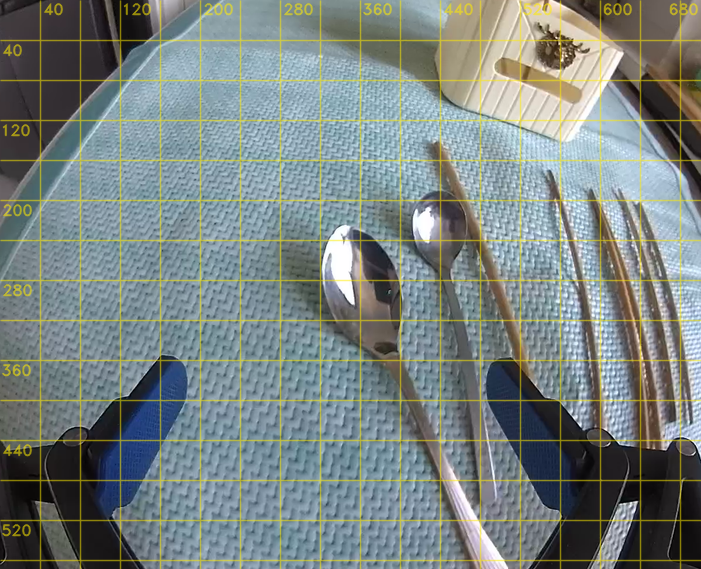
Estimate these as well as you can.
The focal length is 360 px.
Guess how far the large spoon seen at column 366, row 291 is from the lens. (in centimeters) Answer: 17.7 centimetres
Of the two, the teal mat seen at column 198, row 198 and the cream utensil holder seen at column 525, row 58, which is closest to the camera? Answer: The teal mat
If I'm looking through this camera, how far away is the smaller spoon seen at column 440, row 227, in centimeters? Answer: 20.9 centimetres
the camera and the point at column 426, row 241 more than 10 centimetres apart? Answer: Yes
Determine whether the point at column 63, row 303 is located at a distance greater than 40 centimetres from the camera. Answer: No
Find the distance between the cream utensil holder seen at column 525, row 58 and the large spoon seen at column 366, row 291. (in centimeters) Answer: 26.1 centimetres
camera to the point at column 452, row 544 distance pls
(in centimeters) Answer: 13.7 centimetres
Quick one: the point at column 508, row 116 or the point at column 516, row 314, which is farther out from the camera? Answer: The point at column 508, row 116
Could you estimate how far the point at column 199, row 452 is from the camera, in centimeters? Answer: 14.4 centimetres
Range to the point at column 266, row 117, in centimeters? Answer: 26.2 centimetres
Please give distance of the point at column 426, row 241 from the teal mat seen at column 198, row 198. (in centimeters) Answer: 14.6 centimetres
